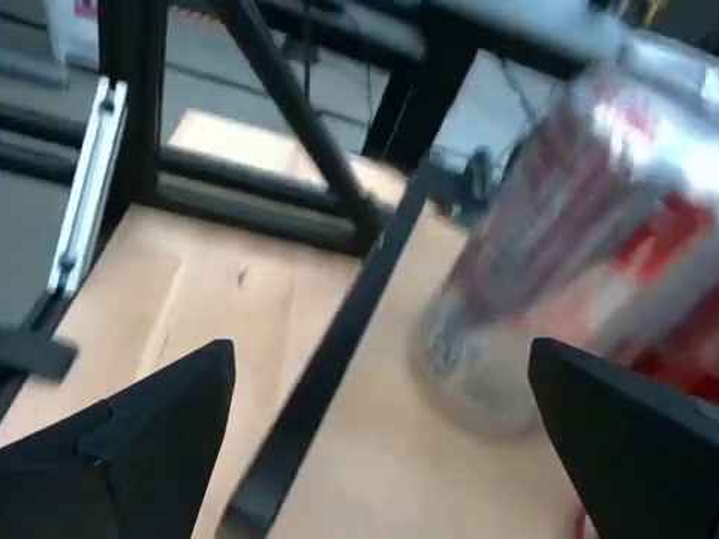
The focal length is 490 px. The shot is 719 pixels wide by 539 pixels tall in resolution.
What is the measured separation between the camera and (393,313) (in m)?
0.21

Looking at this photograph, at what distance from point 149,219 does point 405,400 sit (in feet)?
1.02

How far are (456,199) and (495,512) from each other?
42.2 cm

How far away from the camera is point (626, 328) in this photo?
5.69 inches

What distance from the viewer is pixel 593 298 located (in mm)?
144

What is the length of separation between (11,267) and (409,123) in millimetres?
1103

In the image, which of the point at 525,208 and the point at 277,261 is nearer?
the point at 525,208

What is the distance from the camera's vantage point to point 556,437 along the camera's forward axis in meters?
0.10

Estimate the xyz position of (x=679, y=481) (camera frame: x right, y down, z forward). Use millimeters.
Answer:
(44, 29, 67)

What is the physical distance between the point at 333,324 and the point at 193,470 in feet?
0.23

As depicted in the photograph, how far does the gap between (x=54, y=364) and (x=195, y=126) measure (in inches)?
12.30

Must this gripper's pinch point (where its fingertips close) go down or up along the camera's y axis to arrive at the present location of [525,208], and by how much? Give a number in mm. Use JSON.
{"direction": "up", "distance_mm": 38}

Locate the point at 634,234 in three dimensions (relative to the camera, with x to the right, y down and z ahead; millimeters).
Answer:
(74, -9, 132)

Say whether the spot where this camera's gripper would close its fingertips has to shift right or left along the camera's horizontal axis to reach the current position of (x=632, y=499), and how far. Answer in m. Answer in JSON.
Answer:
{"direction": "right", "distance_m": 0.036}

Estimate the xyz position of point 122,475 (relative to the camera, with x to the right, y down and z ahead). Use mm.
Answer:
(-31, 27, 61)

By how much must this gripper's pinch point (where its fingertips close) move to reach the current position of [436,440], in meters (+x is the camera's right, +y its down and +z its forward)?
(0.020, 0.041, 0.060)

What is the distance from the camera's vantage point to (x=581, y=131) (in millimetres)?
135

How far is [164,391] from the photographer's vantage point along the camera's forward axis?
76 millimetres

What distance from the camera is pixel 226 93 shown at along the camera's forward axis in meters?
2.22

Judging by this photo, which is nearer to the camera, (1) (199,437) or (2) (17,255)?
(1) (199,437)

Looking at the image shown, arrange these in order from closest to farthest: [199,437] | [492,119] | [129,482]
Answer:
[129,482] → [199,437] → [492,119]

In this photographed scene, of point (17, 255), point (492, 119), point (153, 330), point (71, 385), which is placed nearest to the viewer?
point (71, 385)

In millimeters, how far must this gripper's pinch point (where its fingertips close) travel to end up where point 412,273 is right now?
124

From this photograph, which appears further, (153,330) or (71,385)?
(153,330)

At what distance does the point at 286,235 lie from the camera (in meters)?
0.43

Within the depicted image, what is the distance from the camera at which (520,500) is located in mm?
164

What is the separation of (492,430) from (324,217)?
0.31 m
